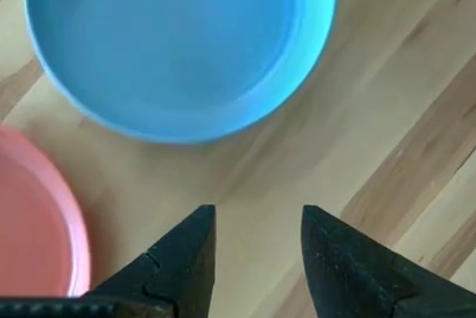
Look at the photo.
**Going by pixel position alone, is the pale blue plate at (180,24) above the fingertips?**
yep

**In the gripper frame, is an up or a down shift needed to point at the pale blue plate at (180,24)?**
up

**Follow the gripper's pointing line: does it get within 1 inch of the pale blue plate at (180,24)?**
nope

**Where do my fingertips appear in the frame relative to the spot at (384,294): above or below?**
above

